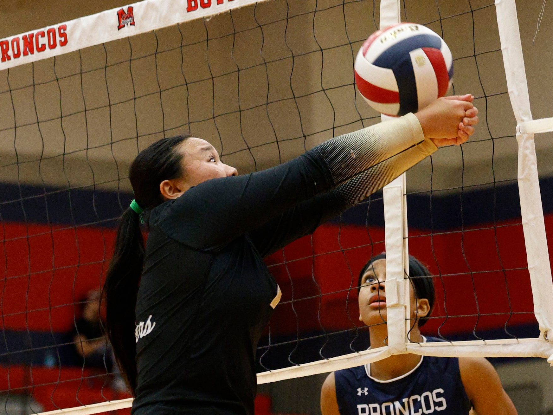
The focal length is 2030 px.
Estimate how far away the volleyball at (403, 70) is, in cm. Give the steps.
Opposite edges: (354, 69), (453, 69)
Actual size ≈ 29.6 cm
Size in the image = 453 - 354 = 99 px
Depth = focal length · actual size / size in the image = 2030 · 29.6 / 99 = 606.9 cm
